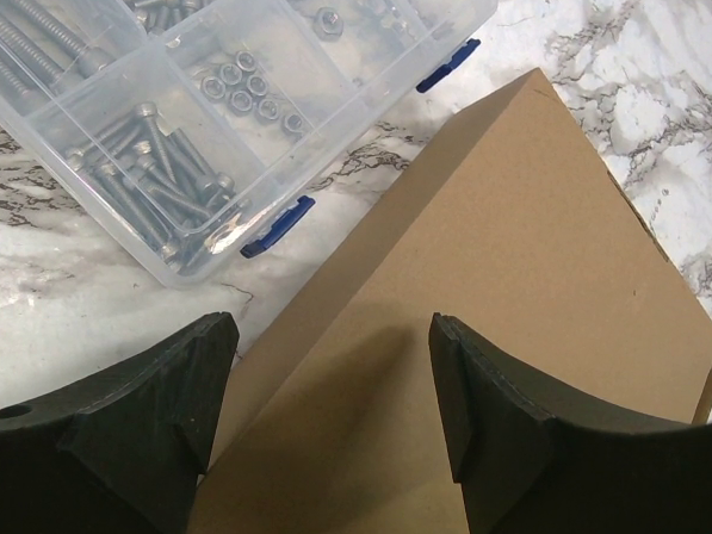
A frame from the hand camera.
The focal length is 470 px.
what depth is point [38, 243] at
The depth is 16.1 cm.
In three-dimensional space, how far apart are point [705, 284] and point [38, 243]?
Roughly 44.2 cm in a straight line.
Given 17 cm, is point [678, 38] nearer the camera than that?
No
